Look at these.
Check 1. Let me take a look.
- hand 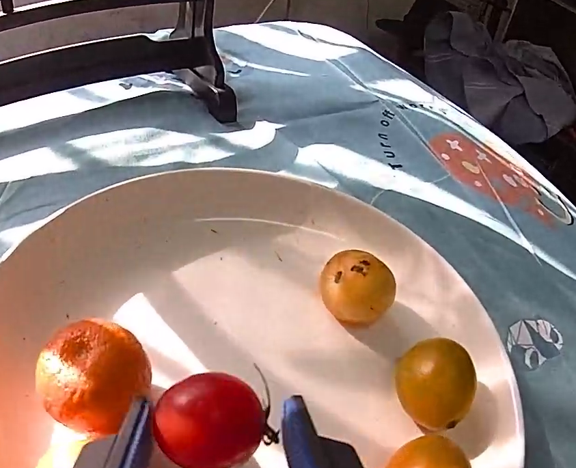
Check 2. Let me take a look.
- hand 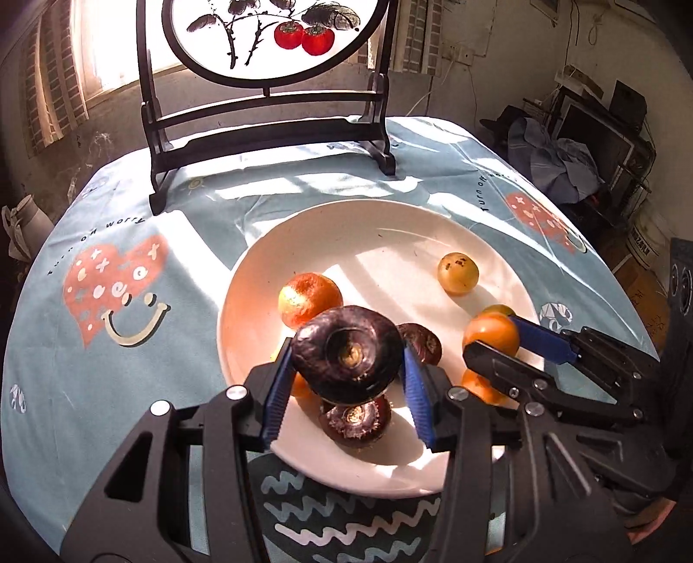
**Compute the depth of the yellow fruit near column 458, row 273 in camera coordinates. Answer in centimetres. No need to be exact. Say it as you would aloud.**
Twenty-one centimetres.

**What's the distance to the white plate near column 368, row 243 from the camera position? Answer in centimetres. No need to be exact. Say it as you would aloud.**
Twenty-six centimetres.

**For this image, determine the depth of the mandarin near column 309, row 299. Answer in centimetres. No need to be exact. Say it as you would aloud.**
Seventeen centimetres.

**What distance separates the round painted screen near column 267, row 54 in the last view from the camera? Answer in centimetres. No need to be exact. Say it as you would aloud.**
Twenty-five centimetres.

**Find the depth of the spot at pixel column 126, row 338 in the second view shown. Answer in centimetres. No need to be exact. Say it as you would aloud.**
Seventeen centimetres.

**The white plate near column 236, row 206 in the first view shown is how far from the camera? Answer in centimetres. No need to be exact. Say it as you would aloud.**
Twenty-five centimetres.

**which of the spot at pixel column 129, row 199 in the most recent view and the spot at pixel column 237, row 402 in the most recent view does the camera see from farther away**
The spot at pixel column 129, row 199 in the most recent view.

